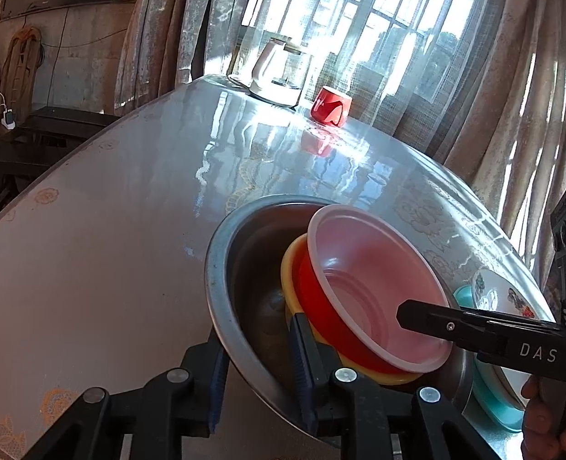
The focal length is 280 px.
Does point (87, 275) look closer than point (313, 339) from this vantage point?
No

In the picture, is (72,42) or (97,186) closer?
(97,186)

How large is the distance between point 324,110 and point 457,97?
0.844 m

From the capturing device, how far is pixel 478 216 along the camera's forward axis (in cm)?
63.8

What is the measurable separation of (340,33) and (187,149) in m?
1.027

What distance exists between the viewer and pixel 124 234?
0.200 m

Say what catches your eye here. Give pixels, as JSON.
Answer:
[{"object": "teal plate", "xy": [490, 404]}]

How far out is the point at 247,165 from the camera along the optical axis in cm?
35.4

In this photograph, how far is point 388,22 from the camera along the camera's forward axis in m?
0.890

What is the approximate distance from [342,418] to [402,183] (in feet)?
1.788

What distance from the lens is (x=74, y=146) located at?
922 millimetres

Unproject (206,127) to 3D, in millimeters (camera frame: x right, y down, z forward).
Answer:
(-118, -164, 412)

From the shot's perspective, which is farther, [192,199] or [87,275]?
[192,199]

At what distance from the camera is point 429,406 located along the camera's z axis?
5.9 cm

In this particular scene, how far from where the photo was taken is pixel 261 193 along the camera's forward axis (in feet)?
1.018

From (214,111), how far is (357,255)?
0.411 meters

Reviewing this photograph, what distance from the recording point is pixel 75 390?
0.102 meters

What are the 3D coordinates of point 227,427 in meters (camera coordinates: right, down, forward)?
(-0.029, 0.108, 0.124)
